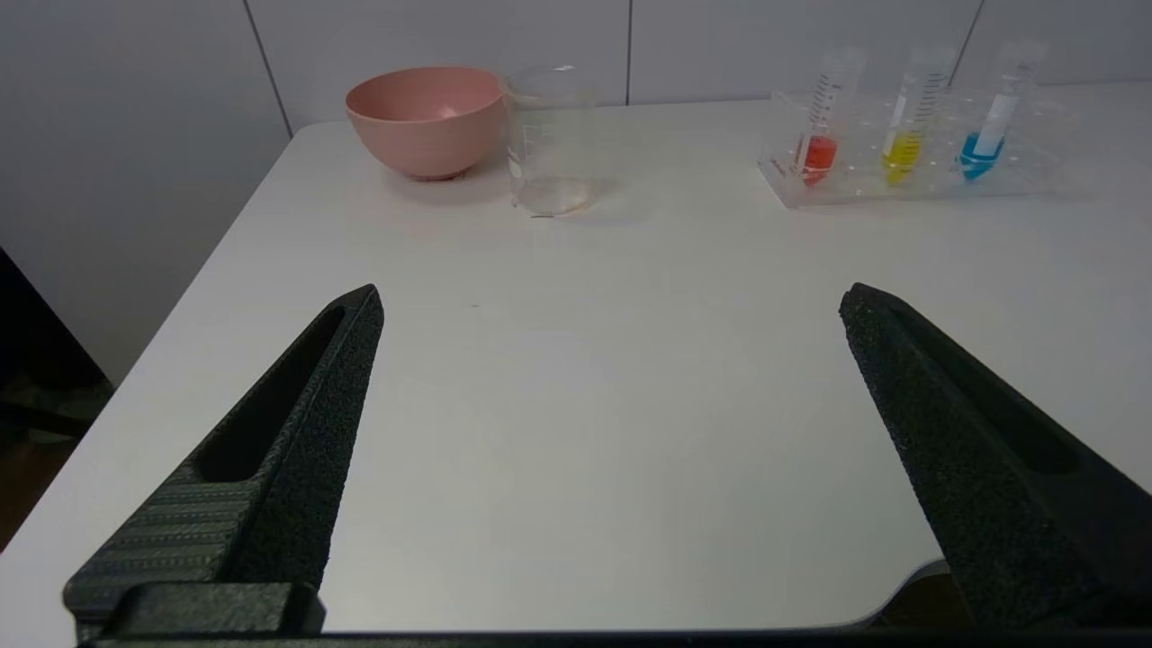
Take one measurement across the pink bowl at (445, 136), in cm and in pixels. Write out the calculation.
True size ≈ 12.9 cm
Opposite edges: (353, 126), (502, 121)
Size in pixels = √((502 − 353)² + (126 − 121)²) = 149 px
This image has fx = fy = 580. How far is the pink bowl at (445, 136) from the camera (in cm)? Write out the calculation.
Depth = focal length × true size ÷ size in pixels = 580 × 12.9 ÷ 149 = 50.2 cm
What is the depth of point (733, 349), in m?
0.38
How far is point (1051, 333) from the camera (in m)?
0.38
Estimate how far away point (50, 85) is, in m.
0.63
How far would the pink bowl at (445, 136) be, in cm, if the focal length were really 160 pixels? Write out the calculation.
Depth = focal length × true size ÷ size in pixels = 160 × 12.9 ÷ 149 = 13.9 cm
